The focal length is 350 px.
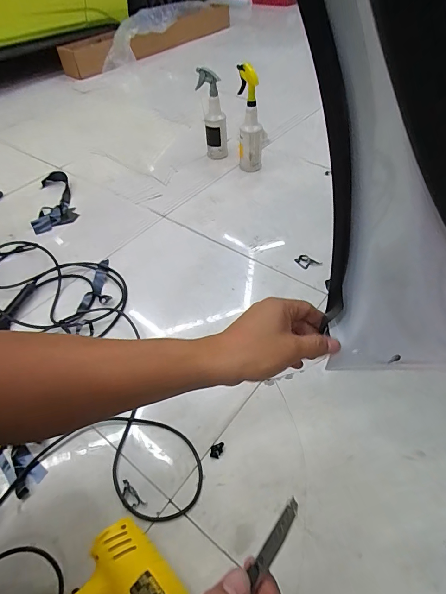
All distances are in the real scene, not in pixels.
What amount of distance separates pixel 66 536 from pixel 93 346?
505 millimetres

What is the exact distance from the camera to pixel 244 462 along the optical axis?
66.0cm

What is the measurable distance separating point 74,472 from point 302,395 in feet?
1.544

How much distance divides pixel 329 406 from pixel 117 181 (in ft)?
3.759

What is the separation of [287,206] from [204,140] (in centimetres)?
54.3

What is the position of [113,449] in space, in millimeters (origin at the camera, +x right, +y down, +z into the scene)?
(-214, 299, 690)

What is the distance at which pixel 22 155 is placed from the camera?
5.738 ft

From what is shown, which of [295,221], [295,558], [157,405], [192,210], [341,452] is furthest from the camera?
[192,210]

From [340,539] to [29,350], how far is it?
1.847 ft

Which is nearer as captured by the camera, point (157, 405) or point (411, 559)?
point (411, 559)

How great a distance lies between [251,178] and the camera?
137.3 cm

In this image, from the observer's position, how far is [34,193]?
1.404 metres

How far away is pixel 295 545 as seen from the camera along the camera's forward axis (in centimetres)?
55.4

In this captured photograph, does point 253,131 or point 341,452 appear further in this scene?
point 253,131

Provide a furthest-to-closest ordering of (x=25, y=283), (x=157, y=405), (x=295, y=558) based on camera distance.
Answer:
(x=25, y=283), (x=157, y=405), (x=295, y=558)

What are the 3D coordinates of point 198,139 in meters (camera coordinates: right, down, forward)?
(-0.106, -0.674, 1.506)

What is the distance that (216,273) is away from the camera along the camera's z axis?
1002 millimetres

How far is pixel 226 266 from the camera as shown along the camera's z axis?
1014 millimetres

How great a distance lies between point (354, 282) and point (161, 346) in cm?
19.2

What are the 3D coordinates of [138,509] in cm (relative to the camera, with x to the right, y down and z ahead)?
(-14.8, 37.3, 61.6)

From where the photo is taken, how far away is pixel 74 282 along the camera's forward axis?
1011 millimetres

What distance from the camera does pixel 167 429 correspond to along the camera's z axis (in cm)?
70.7

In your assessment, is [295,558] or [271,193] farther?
[271,193]
